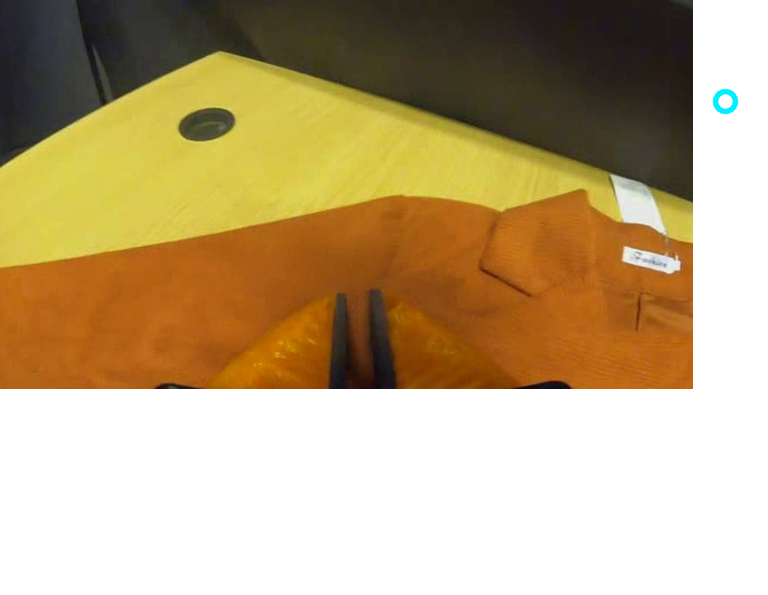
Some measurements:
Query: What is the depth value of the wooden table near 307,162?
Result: 276 millimeters
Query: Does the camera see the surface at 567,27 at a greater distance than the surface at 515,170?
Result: no
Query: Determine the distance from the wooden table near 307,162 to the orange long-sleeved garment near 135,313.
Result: 170 millimeters
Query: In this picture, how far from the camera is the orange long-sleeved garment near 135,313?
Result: 173 millimeters
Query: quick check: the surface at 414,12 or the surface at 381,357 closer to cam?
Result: the surface at 381,357
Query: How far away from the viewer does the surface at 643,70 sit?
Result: 185 millimeters
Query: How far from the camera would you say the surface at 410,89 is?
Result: 324 millimeters
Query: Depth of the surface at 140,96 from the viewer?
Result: 344 millimeters
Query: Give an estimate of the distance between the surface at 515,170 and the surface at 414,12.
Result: 164 millimeters
